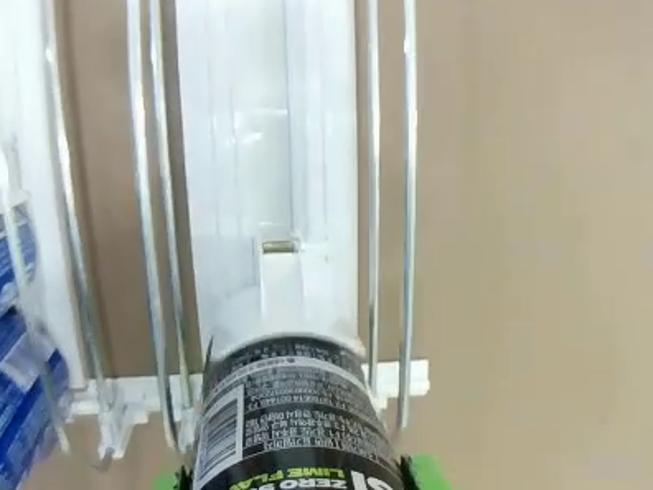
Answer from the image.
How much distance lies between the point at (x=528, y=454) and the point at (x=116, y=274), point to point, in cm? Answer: 21.8 cm
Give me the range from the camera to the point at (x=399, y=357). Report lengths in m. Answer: 0.259 m
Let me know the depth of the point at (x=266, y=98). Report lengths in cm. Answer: 21.8 cm
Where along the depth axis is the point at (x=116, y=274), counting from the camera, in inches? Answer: 9.1 in
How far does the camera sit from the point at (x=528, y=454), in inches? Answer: 11.1 in
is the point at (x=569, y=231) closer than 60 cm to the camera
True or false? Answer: true
